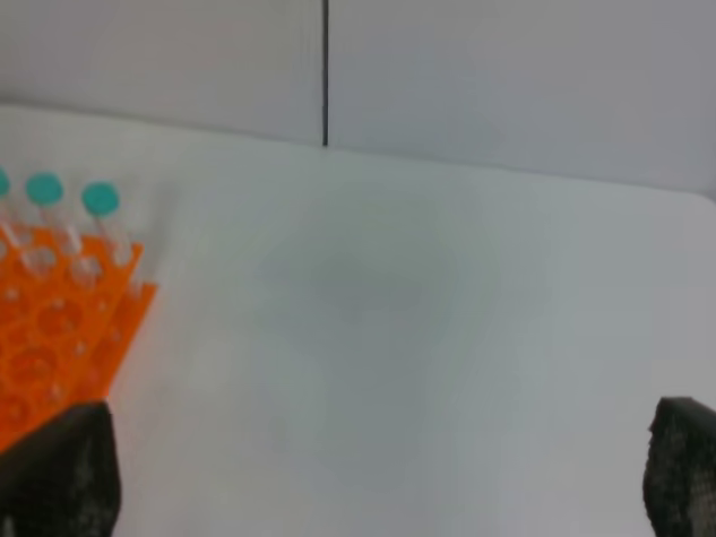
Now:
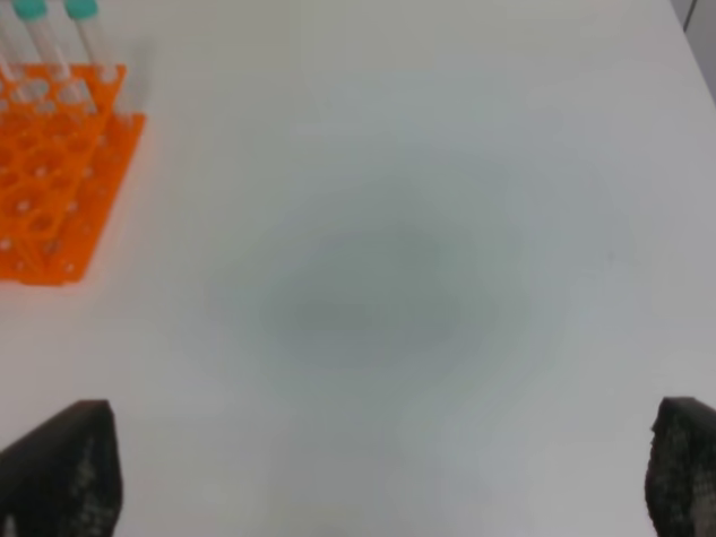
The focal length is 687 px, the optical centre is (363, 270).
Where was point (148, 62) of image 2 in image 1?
[171, 210]
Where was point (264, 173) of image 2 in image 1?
[273, 377]
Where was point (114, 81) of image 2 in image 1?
[129, 263]
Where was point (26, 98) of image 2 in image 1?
[32, 266]
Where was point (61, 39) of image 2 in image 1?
[84, 164]
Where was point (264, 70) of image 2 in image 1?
[291, 239]
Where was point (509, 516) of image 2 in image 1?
out of view
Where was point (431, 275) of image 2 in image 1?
out of view
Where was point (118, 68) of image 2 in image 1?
[133, 248]
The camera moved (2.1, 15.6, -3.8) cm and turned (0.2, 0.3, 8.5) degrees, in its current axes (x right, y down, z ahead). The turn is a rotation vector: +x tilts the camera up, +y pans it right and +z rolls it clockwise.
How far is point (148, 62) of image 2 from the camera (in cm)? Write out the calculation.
Match in image 1: (171, 210)
Lens distortion: small
With the camera's turn undone = (171, 210) rotated by (-0.2, -0.3, -8.5) degrees = (161, 242)
Disparity in y = 242 - 62 = 180 px
Pixels from centre = 242 - 270 = -28 px
Depth = (focal length * move down - pixels from centre * move ahead) / disparity = (687 * 15.6 - (-28) * (-3.8)) / 180 = (10717.2 - 106.4) / 180 = 10610.8 / 180 = 58.9 cm
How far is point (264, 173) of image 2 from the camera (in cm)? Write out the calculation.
Match in image 1: (273, 377)
Lens distortion: small
With the camera's turn undone = (273, 377) rotated by (-0.2, -0.3, -8.5) degrees = (286, 392)
Disparity in y = 392 - 173 = 219 px
Pixels from centre = 392 - 270 = 122 px
Depth = (focal length * move down - pixels from centre * move ahead) / disparity = (687 * 15.6 - 122 * (-3.8)) / 219 = (10717.2 - (-463.6)) / 219 = 11180.8 / 219 = 51.1 cm
